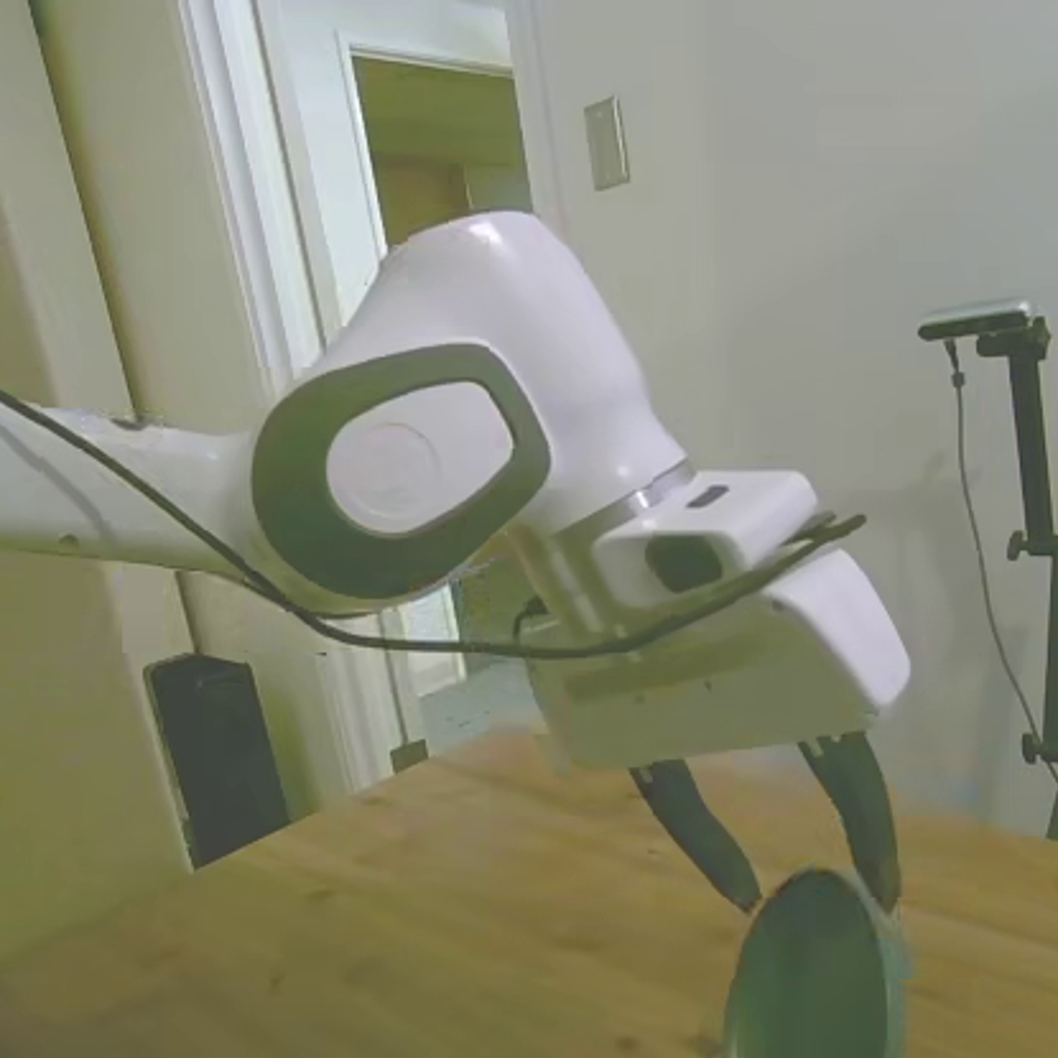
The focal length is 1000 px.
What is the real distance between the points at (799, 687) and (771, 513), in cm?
7.1
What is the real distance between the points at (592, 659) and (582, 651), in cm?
0.6
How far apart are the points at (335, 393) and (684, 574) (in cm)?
14.5
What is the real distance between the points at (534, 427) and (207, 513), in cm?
16.8
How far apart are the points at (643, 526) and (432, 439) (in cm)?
9.3
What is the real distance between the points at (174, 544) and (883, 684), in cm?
31.1
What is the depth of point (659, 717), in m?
0.466
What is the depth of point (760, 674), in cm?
41.5
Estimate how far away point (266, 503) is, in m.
0.355
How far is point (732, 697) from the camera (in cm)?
43.0
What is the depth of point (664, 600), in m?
0.405
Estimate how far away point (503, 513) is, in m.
0.381
